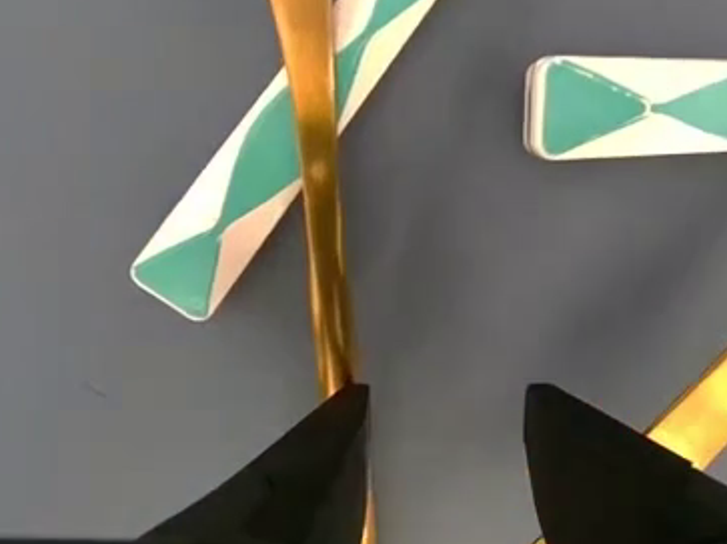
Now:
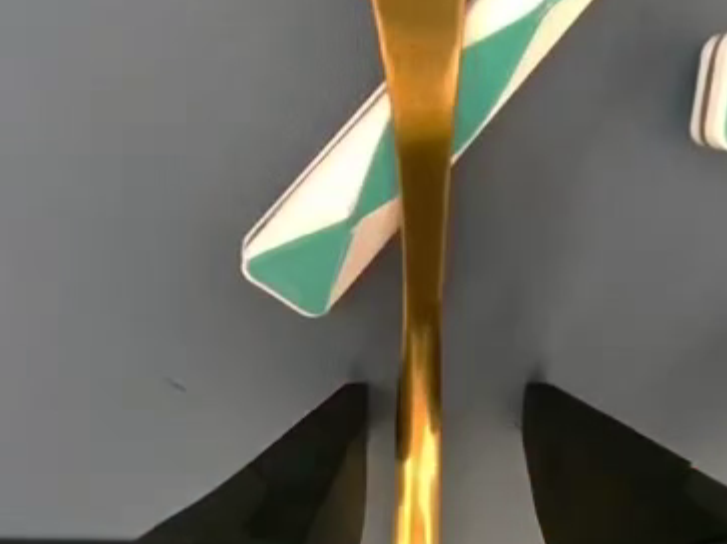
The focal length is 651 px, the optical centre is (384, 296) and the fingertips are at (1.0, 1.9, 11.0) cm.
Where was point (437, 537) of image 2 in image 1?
[374, 529]
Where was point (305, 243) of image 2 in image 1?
[180, 250]
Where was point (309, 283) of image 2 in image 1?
[191, 288]
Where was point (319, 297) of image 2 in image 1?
[202, 301]
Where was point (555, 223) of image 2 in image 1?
[421, 222]
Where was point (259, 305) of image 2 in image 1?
[157, 309]
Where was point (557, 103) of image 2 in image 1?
[406, 118]
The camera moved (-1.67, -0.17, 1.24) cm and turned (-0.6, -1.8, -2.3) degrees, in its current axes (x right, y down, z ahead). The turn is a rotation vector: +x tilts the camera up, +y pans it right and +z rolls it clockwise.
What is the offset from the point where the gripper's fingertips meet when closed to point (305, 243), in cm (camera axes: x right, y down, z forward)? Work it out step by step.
Same point in image 1: (180, 250)
Lens distortion: small
With the camera's turn undone = (180, 250) rotated by (0.6, 1.8, 2.3) degrees = (204, 236)
Disparity in x = 204 − 305 = -101 px
Pixels from centre = 204 − 384 = -180 px
Depth = (focal length × move right − pixels from centre × move ahead) / disparity = (651 × (-1.67) − (-180) × 1.24) / (-101) = (-1087.17 − (-223.2)) / (-101) = -863.97 / (-101) = 8.6 cm
Right of the camera = (x − centre x) × depth / focal length = (305 − 384) × 8.6 / 651 = -1.0 cm
Down from the camera = (y − centre y) × depth / focal length = (243 − 296) × 8.6 / 651 = -0.7 cm
From the fingertips = (right, down, depth) − fingertips = (-1.0, -0.7, 8.6) − (1.0, 1.9, 11.0) = (-2.0, -2.6, -2.4) cm
Between the fingers? no
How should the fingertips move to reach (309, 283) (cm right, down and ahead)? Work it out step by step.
Same point in image 1: (191, 288)
Lens distortion: small
With the camera's turn undone = (191, 288) rotated by (0.6, 1.8, 2.3) degrees = (214, 274)
Disparity in x = 214 − 309 = -95 px
Pixels from centre = 214 − 384 = -170 px
Depth = (focal length × move right − pixels from centre × move ahead) / disparity = (651 × (-1.67) − (-170) × 1.24) / (-95) = (-1087.17 − (-210.8)) / (-95) = -876.37 / (-95) = 9.2 cm
Right of the camera = (x − centre x) × depth / focal length = (309 − 384) × 9.2 / 651 = -1.1 cm
Down from the camera = (y − centre y) × depth / focal length = (283 − 296) × 9.2 / 651 = -0.2 cm
From the fingertips = (right, down, depth) − fingertips = (-1.1, -0.2, 9.2) − (1.0, 1.9, 11.0) = (-2.1, -2.1, -1.8) cm
Between the fingers? no
